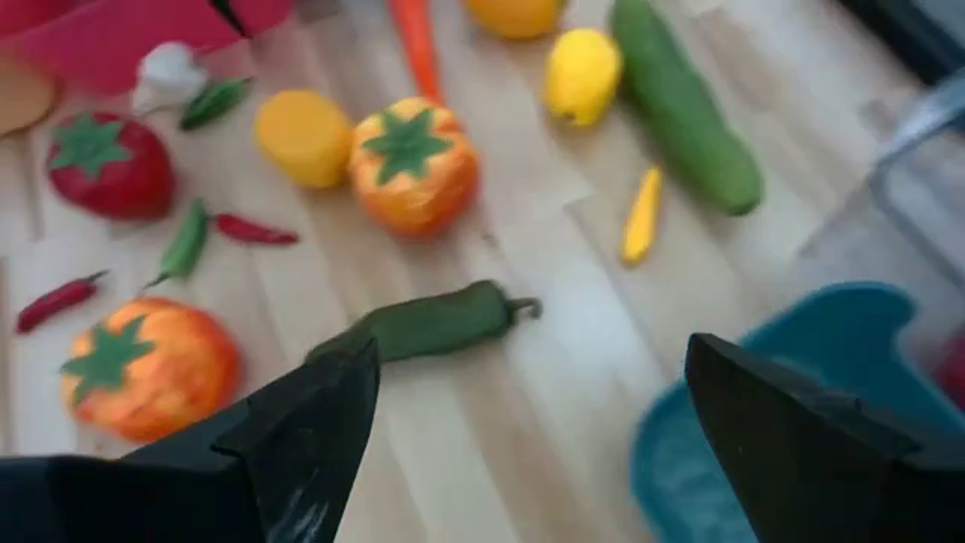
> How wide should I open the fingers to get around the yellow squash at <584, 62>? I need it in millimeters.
Approximately 44 mm
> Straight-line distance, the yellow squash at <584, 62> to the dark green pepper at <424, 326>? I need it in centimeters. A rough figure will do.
Approximately 18 cm
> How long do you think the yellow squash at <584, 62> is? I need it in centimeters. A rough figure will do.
Approximately 6 cm
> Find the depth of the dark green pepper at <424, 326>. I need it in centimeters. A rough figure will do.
Approximately 27 cm
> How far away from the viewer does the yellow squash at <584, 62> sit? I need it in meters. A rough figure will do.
Approximately 0.30 m
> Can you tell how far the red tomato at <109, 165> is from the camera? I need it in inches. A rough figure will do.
Approximately 11 in
